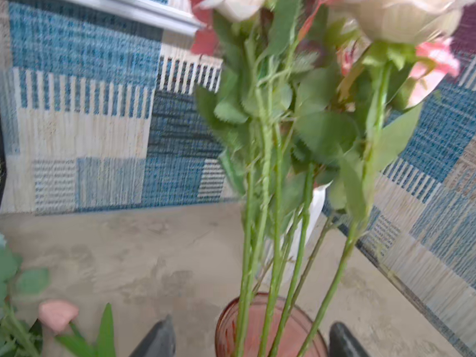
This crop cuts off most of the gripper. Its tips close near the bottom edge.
the pink bloom at pixel column 55, row 311 depth along approach from the fingertips (cm): 19.6
TCP lateral offset to the pink bloom at pixel column 55, row 311 (cm; count right as positive): -26.0
